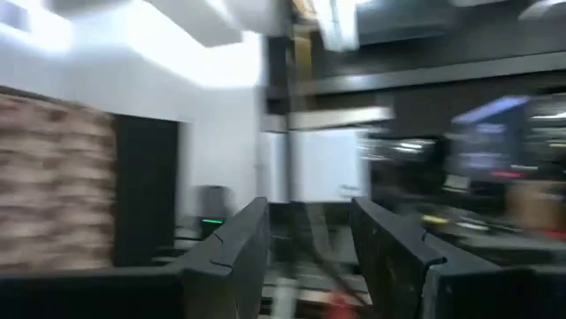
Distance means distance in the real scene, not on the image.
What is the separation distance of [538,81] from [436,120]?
1138 mm

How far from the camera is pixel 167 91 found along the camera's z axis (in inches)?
131.22

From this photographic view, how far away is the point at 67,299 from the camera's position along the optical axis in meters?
0.035

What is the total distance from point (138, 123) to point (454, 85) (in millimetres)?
3426

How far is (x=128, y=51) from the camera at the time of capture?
9.995 ft

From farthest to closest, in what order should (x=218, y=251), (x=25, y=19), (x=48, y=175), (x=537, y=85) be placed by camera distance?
(x=537, y=85) → (x=25, y=19) → (x=48, y=175) → (x=218, y=251)

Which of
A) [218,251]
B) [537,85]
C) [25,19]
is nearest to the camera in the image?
[218,251]

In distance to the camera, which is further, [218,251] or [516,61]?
[516,61]

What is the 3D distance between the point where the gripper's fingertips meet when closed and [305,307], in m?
0.823

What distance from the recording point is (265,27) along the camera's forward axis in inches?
133.31

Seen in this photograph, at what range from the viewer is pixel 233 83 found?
3757mm

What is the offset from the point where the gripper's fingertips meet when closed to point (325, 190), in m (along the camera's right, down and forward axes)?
(0.418, 0.344, 3.304)

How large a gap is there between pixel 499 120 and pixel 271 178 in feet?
9.011

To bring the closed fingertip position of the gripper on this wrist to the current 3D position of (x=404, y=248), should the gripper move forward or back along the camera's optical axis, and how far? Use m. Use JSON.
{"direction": "back", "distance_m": 0.041}

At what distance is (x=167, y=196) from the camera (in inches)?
102.40

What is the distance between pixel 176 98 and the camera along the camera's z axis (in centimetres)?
341.4

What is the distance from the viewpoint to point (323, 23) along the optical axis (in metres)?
3.203

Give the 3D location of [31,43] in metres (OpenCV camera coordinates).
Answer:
(-2.447, -1.103, 2.698)

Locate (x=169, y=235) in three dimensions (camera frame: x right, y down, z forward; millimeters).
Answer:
(-1098, 687, 2624)

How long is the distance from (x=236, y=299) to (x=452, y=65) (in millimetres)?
4065

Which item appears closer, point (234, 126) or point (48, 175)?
point (48, 175)

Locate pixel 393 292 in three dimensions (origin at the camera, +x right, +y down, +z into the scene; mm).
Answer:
(27, 34, 74)

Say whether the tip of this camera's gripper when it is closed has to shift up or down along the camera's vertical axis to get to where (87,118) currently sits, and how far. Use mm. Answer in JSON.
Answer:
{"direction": "up", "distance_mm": 321}

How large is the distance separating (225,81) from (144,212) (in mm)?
1996

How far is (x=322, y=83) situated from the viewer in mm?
3754

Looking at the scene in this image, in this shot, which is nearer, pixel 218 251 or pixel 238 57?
pixel 218 251

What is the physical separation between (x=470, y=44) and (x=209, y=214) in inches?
148.66
